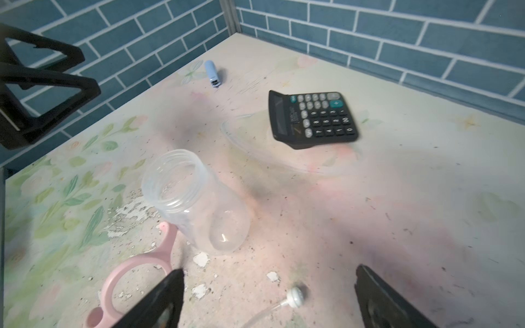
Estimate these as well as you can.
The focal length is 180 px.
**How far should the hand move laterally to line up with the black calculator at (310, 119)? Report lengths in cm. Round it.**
Roughly 8 centimeters right for the black calculator at (310, 119).

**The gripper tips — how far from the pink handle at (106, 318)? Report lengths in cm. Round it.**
It's 22 centimeters.

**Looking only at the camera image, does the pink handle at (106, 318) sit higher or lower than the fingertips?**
In the camera image, the pink handle at (106, 318) appears lower than the fingertips.

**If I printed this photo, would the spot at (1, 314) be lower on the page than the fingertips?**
Yes.

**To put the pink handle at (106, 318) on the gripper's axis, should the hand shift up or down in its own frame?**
In the end effector's frame, the vertical direction toward the pink handle at (106, 318) is down.

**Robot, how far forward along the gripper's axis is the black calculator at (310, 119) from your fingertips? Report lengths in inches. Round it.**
That'd be 11 inches.

